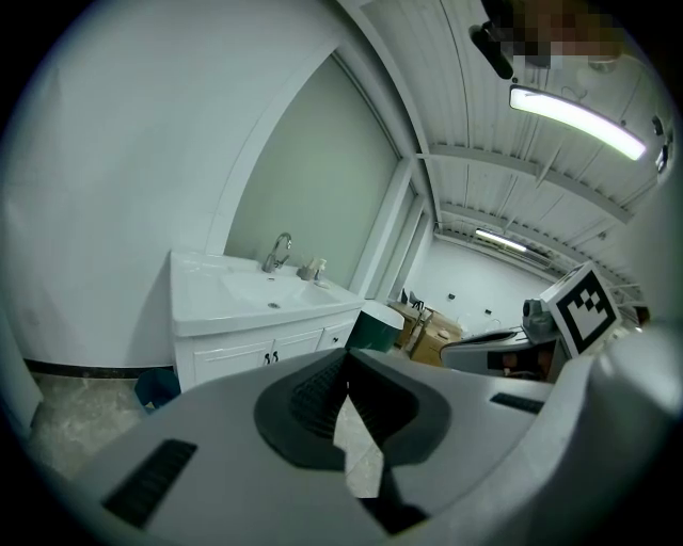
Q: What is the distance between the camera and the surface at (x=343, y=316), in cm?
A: 93.3 cm
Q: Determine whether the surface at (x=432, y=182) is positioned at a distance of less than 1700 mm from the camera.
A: No
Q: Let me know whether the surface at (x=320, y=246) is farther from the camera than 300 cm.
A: No
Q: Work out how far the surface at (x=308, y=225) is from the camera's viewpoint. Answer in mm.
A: 1293 mm
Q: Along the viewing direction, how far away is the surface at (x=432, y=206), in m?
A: 3.454 m
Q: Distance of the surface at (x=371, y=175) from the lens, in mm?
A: 1684 mm
